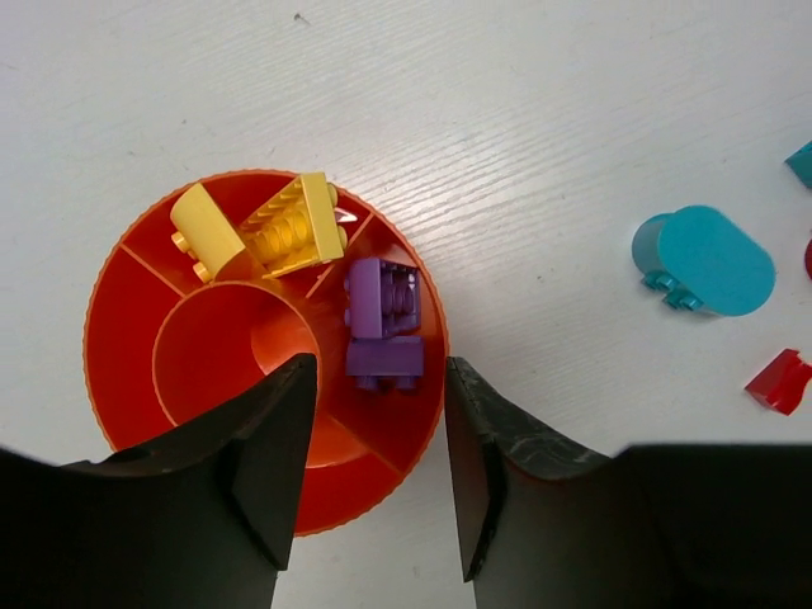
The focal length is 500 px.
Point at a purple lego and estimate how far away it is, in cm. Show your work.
Location: (385, 288)
Edge pixels: (382, 260), (382, 338)
Size in pixels = 338 - 260 = 78 px
Actual size ≈ 3.1 cm
Distance from the camera = focal length * actual size / size in pixels = 500 * 3.1 / 78 = 19.9 cm
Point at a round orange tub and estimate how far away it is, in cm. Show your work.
Location: (175, 345)
Edge pixels: (106, 262), (438, 417)
Size in pixels = sqrt((438 - 106)^2 + (417 - 262)^2) = 366 px
Actual size ≈ 14.7 cm
Distance from the camera = focal length * actual size / size in pixels = 500 * 14.7 / 366 = 20.1 cm
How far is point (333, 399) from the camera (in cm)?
19.4
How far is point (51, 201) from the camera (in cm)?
29.9
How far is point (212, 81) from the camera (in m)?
0.287
